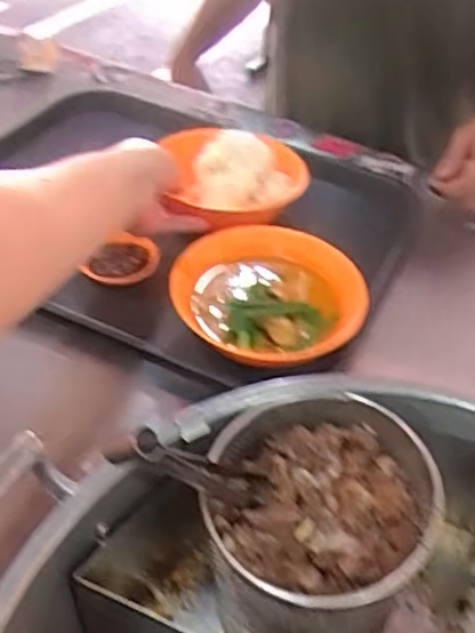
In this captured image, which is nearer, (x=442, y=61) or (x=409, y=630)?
(x=409, y=630)

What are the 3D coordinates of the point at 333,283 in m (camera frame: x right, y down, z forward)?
(0.083, -0.028, 0.605)

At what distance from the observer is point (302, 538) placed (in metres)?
0.454

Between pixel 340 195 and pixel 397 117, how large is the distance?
1.579 feet

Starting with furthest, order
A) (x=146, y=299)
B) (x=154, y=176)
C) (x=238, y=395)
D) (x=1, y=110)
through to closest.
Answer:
(x=1, y=110)
(x=146, y=299)
(x=154, y=176)
(x=238, y=395)

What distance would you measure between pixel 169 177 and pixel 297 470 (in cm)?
25.1

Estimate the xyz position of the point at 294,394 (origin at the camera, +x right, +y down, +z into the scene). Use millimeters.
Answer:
(41, 56, 511)

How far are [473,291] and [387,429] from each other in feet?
0.955

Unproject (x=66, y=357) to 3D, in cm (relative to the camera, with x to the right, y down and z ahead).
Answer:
(-14.2, 3.4, 60.1)

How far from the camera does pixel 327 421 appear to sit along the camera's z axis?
0.511m

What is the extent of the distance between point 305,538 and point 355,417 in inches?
3.80

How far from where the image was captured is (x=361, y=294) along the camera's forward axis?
574 mm

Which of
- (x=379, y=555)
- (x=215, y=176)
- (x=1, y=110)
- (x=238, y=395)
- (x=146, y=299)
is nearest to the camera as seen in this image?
(x=379, y=555)

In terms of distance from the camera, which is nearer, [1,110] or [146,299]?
[146,299]

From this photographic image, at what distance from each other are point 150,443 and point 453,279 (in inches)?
18.09

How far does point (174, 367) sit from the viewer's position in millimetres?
578

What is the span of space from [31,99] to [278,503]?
2.305ft

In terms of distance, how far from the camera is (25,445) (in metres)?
0.445

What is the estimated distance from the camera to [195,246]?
2.083 ft

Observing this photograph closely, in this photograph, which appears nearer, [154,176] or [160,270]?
[154,176]

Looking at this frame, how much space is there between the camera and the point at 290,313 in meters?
0.594

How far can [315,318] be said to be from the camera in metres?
0.593

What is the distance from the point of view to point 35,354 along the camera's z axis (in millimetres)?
599
